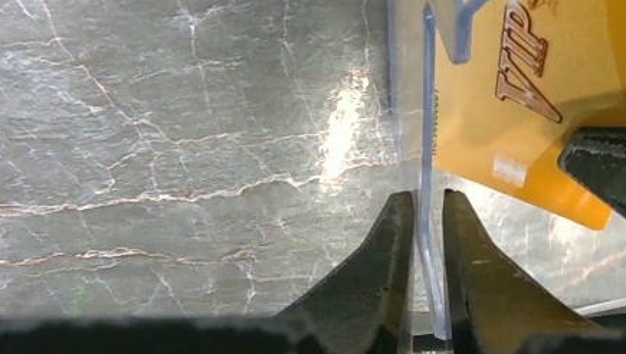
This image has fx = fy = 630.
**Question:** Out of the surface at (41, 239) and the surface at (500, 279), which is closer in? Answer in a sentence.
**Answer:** Between the surface at (41, 239) and the surface at (500, 279), the lens is nearest to the surface at (500, 279).

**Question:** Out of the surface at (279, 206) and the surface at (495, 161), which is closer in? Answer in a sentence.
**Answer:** Between the surface at (279, 206) and the surface at (495, 161), the lens is nearest to the surface at (495, 161).

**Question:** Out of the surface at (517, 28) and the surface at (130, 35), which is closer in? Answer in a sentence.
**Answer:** Between the surface at (517, 28) and the surface at (130, 35), the lens is nearest to the surface at (517, 28).

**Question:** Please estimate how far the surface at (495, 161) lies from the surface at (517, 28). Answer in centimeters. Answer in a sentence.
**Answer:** In the real scene, the surface at (495, 161) and the surface at (517, 28) are separated by 4.0 cm, point to point.

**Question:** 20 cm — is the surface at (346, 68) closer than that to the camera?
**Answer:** yep

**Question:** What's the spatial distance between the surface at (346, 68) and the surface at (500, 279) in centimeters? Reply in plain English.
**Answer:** Straight-line distance, the surface at (346, 68) to the surface at (500, 279): 8.2 cm.

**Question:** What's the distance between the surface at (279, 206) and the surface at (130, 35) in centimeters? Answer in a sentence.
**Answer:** The 3D distance between the surface at (279, 206) and the surface at (130, 35) comes to 7.2 cm.

